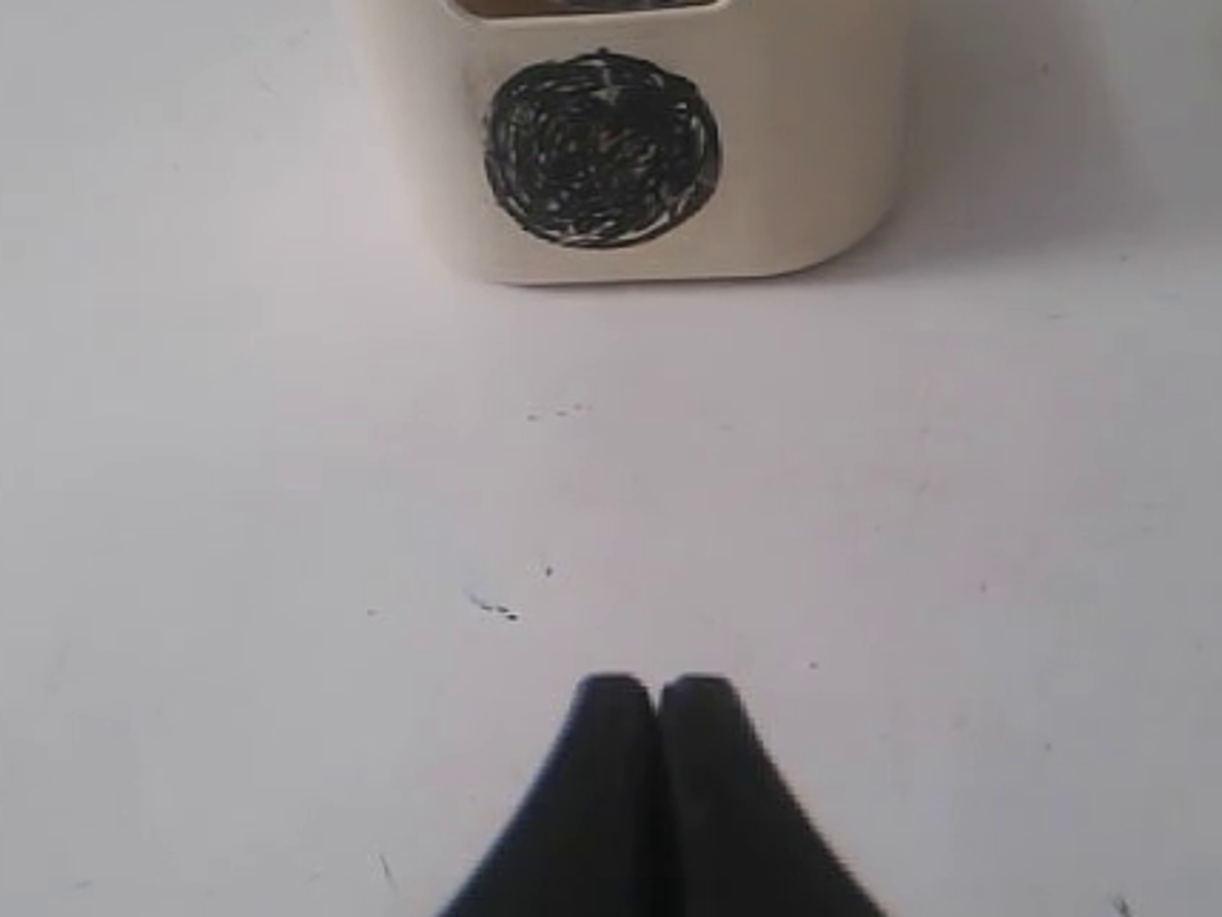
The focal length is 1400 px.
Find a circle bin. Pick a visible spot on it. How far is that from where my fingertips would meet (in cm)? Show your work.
Where the fingertips would meet: at (655, 778), depth ~ 12.0 cm
Circle bin: at (588, 126), depth ~ 38.5 cm
Ahead = object depth - fingertip depth = 38.5 - 12.0 = 26.5 cm
Right of the fingertips ~ -1.5 cm
Down from the fingertips ~ -10.8 cm
Distance = sqrt(ahead**2 + right**2 + down**2) = sqrt(26.5**2 + (-1.5)**2 + (-10.8)**2) = 28.7 cm
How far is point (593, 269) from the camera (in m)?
0.423
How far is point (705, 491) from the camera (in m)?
0.356
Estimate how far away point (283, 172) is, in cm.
51.4
